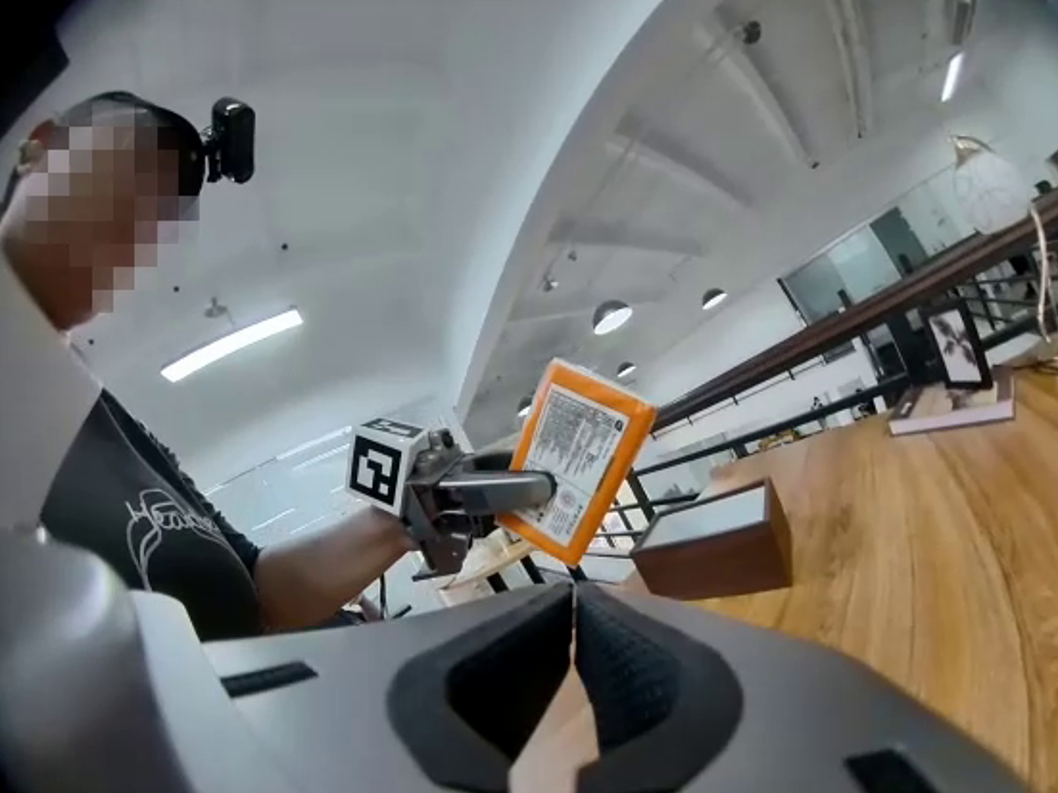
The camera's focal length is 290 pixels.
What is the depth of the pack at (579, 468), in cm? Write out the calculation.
True span ≈ 9.3 cm
Endpoints: (521, 438), (618, 488)
Span in pixels = √((618 - 521)² + (488 - 438)²) = 109 px
Depth = focal length · true span / span in pixels = 290 · 9.3 / 109 = 24.7 cm
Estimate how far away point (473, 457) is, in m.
0.30
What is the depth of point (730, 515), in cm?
33.9
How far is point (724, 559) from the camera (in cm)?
32.3
